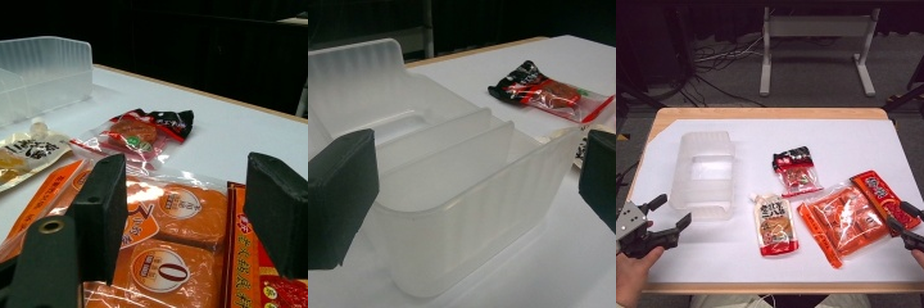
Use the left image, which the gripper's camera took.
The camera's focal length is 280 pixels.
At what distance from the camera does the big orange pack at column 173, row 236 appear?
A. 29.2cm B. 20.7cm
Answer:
B
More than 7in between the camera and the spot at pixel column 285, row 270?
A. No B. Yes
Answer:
A
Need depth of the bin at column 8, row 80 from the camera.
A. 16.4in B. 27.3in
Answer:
A
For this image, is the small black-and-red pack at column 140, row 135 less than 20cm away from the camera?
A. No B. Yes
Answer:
A
